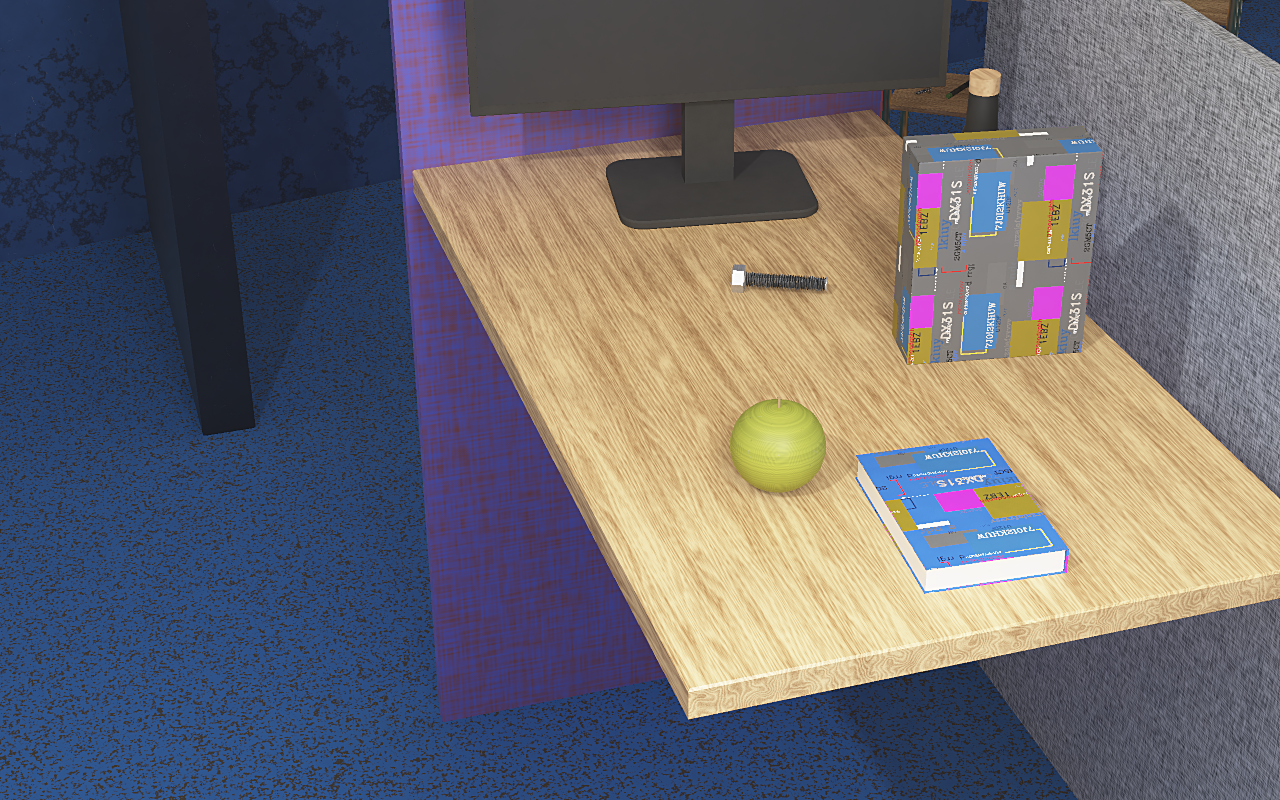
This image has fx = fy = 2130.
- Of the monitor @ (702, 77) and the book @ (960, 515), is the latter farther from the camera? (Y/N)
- N
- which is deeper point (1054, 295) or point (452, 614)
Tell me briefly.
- Probably point (452, 614).
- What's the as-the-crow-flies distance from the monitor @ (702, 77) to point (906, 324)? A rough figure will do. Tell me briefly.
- Looks like 0.4 m.
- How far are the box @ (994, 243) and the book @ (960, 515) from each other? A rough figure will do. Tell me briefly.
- Somewhere around 0.3 m.
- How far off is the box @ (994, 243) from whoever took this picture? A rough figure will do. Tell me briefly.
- The camera is 2.0 m from the box @ (994, 243).
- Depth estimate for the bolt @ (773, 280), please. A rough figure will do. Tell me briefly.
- 2.2 m, roughly.
